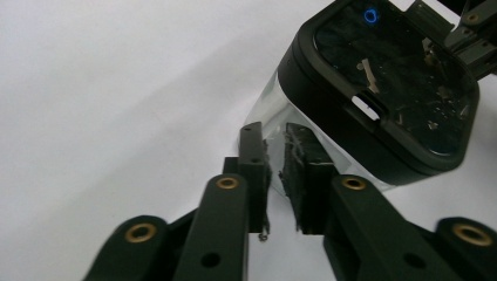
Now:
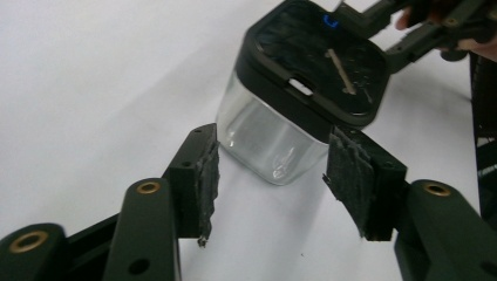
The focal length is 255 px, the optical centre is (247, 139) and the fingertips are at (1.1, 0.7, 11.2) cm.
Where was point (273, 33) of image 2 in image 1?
[335, 32]
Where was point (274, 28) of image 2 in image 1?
[337, 26]
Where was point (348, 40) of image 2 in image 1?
[425, 50]
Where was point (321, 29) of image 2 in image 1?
[394, 33]
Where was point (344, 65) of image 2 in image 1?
[422, 84]
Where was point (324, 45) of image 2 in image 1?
[396, 53]
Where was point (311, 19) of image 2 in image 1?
[381, 18]
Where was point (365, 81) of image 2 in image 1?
[449, 107]
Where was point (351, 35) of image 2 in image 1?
[428, 44]
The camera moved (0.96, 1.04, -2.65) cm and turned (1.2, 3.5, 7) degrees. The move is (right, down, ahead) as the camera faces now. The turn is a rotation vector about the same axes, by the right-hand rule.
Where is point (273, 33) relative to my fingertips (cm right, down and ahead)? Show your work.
Same point in image 1: (335, 32)
Lens distortion: small
Without the rotation = (335, 32) rotated by (-1.2, -3.5, -7) degrees = (304, 31)
Shift in x = 304 - 273 = 31 px
Pixels from centre = 304 - 247 = 57 px
Depth = (focal length * move right - pixels from centre * move ahead) / shift = (255 * 0.96 - 57 * (-2.65)) / 31 = (244.8 - (-151.05)) / 31 = 395.85 / 31 = 12.8 cm
Right of the camera = (x - centre x) * depth / focal length = (273 - 247) * 12.8 / 255 = 1.3 cm
Down from the camera = (y - centre y) * depth / focal length = (33 - 139) * 12.8 / 255 = -5.3 cm
Offset = (right, down, depth) - fingertips = (1.3, -5.3, 12.8) - (1.1, 0.7, 11.2) = (0.2, -6.0, 1.6) cm
Between the fingers? no
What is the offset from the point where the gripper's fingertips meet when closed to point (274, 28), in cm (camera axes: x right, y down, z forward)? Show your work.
Same point in image 1: (337, 26)
Lens distortion: small
Without the rotation = (337, 26) rotated by (-1.2, -3.5, -7) degrees = (306, 25)
Shift in x = 306 - 274 = 32 px
Pixels from centre = 306 - 247 = 59 px
Depth = (focal length * move right - pixels from centre * move ahead) / shift = (255 * 0.96 - 59 * (-2.65)) / 32 = (244.8 - (-156.35)) / 32 = 401.15 / 32 = 12.5 cm
Right of the camera = (x - centre x) * depth / focal length = (274 - 247) * 12.5 / 255 = 1.3 cm
Down from the camera = (y - centre y) * depth / focal length = (28 - 139) * 12.5 / 255 = -5.4 cm
Offset = (right, down, depth) - fingertips = (1.3, -5.4, 12.5) - (1.1, 0.7, 11.2) = (0.2, -6.1, 1.3) cm
Between the fingers? no
